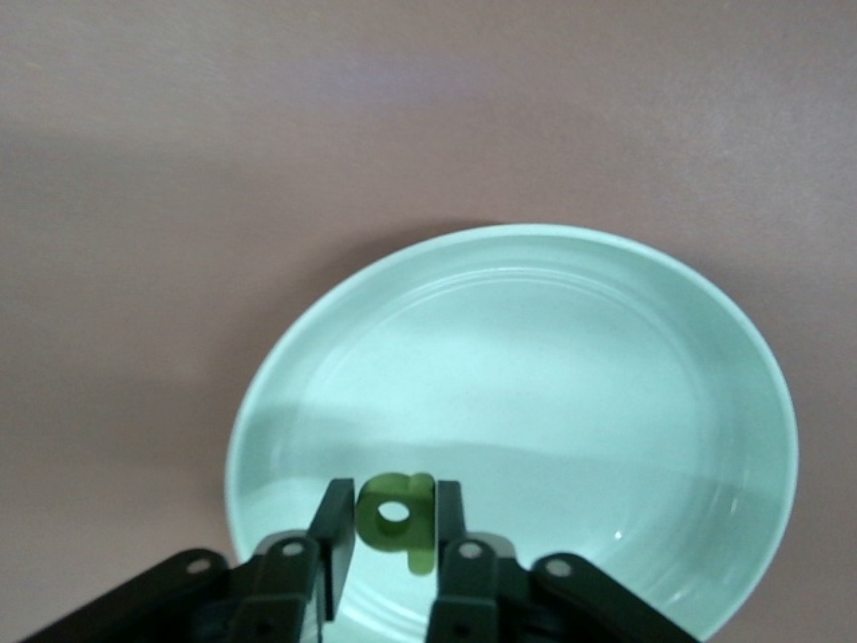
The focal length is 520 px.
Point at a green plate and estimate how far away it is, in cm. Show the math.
Location: (557, 369)
Edge pixels: (261, 367), (795, 460)
Apparent span = √((795 - 261)² + (460 - 367)²) = 542 px
Actual span ≈ 18.3 cm
Distance from the camera = focal length × actual span / apparent span = 520 × 18.3 / 542 = 17.6 cm
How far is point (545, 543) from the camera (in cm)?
21.2
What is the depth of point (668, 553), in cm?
20.8
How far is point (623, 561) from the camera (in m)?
0.21
